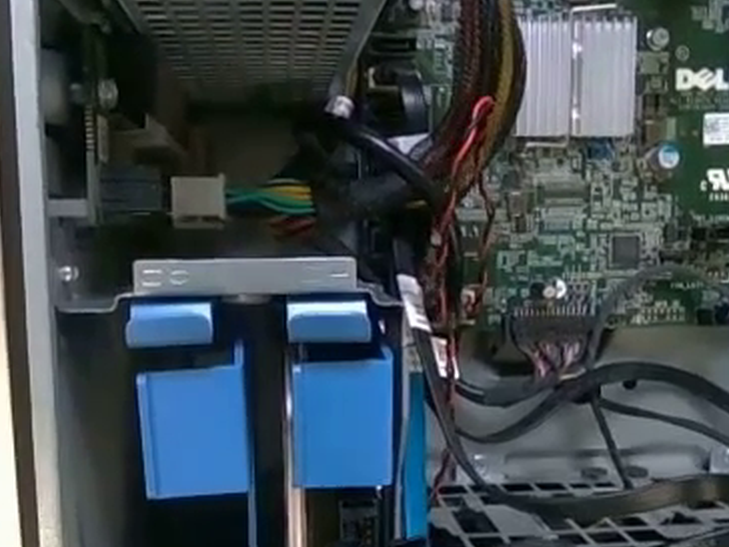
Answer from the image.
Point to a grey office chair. I can't answer that: there isn't a grey office chair in the photo.
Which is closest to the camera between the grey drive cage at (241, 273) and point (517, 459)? The grey drive cage at (241, 273).
